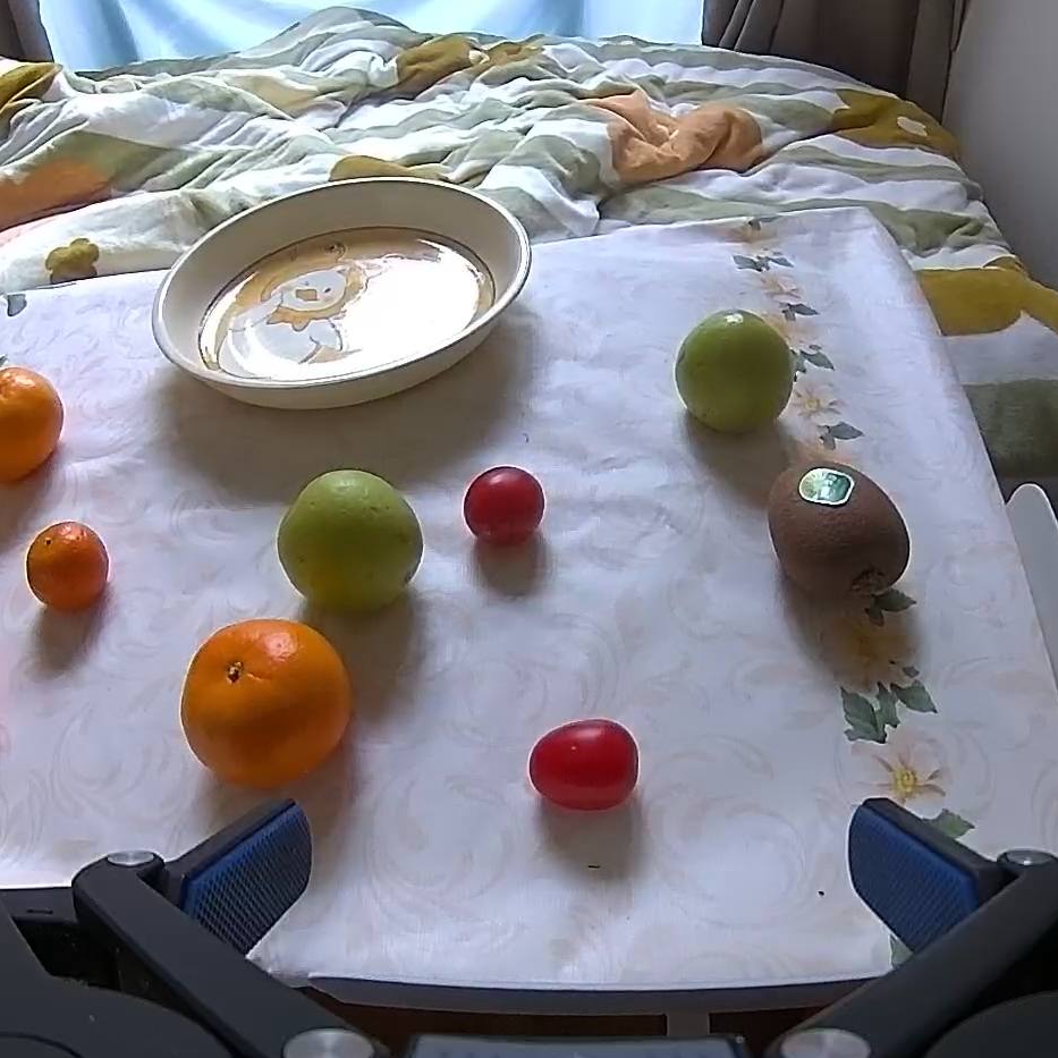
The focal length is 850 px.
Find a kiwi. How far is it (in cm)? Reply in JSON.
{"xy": [835, 525], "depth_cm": 30.0}
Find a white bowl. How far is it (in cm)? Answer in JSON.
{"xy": [406, 274], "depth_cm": 43.4}
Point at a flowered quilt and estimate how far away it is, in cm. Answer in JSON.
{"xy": [3, 177], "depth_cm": 77.8}
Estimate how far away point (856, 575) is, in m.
0.301
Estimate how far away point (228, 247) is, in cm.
42.9
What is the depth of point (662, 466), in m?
0.364
